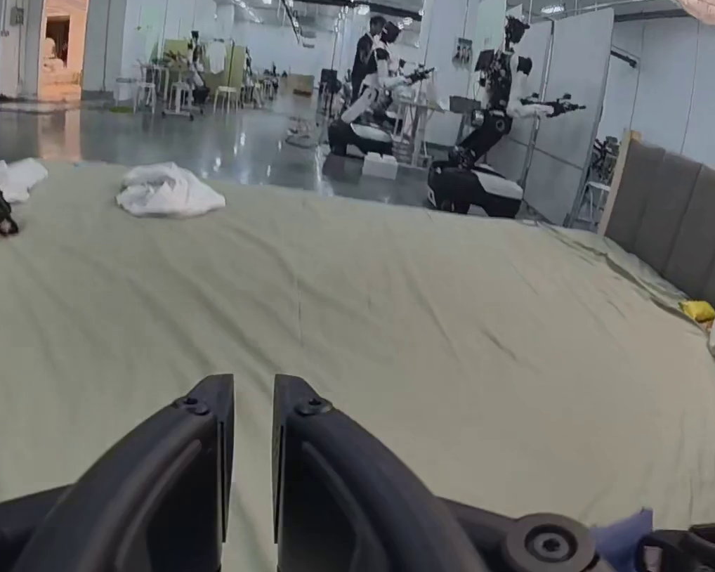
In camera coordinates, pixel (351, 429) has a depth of 8.6 cm.
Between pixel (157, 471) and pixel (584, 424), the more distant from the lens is pixel (584, 424).
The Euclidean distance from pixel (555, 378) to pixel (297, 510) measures 53.0 cm.
